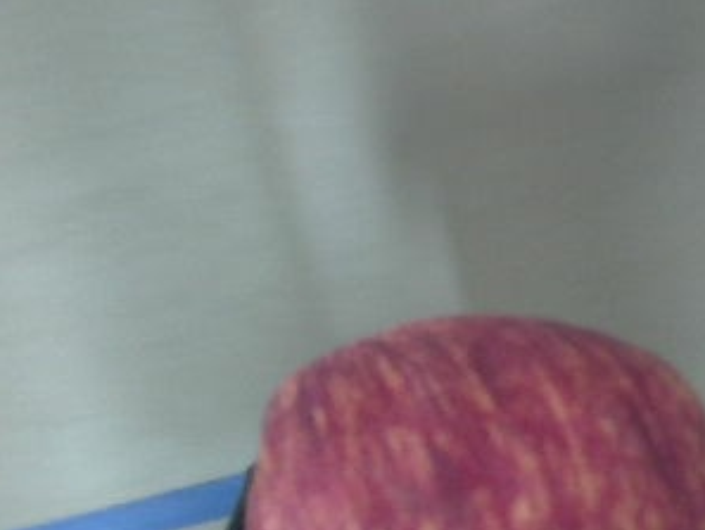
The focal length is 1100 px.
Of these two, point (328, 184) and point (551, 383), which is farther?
point (328, 184)

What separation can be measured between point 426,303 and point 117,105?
0.08 m

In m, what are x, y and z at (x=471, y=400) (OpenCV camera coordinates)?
(0.014, 0.015, 0.127)

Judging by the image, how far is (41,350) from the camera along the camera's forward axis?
258 mm

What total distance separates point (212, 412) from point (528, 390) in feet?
0.47

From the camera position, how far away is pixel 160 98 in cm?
24.5

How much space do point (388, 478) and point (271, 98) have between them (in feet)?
0.45

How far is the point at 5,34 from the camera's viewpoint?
0.24m

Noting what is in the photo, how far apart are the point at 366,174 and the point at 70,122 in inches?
2.68

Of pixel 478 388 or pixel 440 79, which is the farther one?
pixel 440 79

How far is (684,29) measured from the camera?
0.762ft

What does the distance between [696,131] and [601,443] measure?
0.13 m

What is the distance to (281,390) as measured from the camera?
0.14m

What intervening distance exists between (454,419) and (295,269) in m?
0.13

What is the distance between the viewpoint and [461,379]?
13.0 centimetres

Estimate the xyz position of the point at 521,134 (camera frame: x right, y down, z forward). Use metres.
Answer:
(0.037, -0.029, 0.240)

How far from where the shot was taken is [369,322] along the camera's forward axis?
0.824ft

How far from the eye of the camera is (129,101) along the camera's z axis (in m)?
0.25

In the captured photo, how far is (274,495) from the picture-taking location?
0.13 metres

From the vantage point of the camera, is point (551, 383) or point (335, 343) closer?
point (551, 383)

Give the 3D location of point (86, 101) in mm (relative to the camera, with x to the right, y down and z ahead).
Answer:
(-60, -37, 247)
